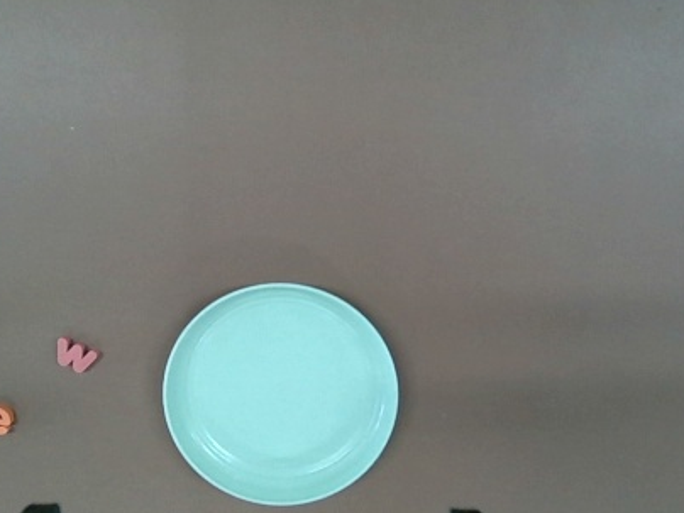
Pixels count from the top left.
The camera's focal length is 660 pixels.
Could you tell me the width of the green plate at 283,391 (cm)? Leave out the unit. 20.0
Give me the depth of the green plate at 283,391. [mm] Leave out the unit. 575
